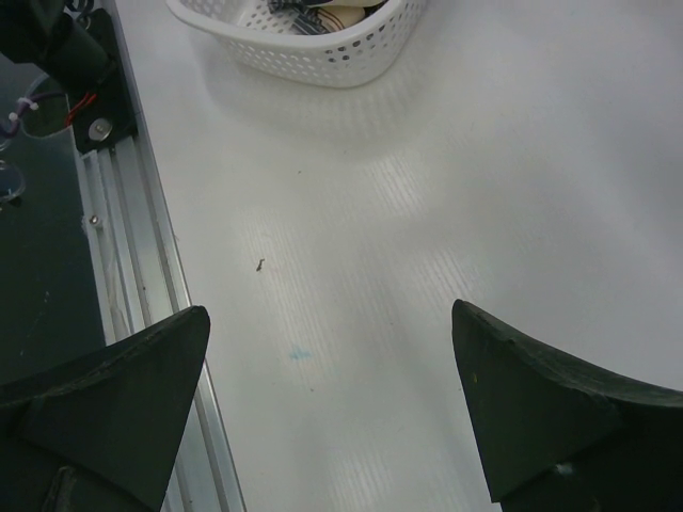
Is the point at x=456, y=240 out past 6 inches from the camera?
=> yep
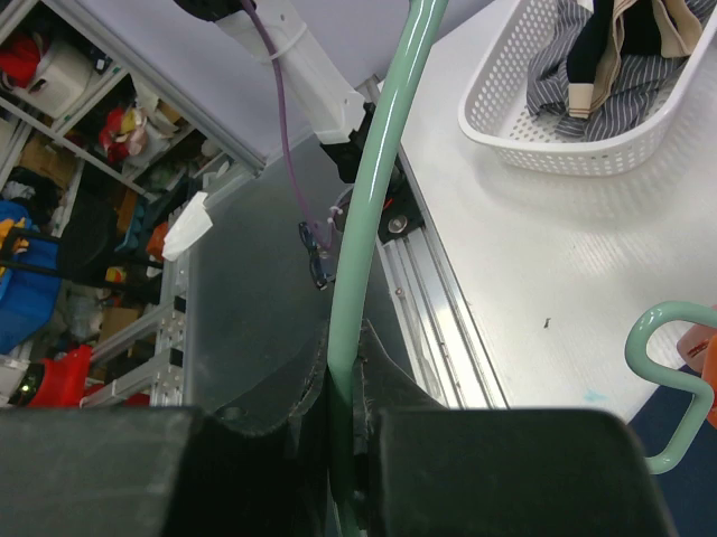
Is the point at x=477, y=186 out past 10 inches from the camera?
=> yep
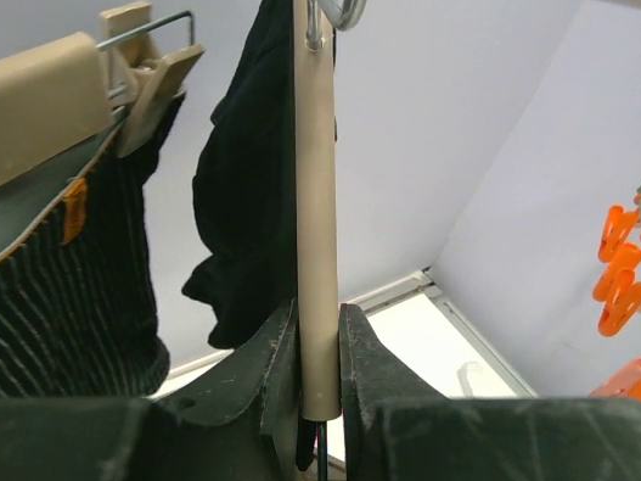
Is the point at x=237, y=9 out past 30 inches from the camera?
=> nope
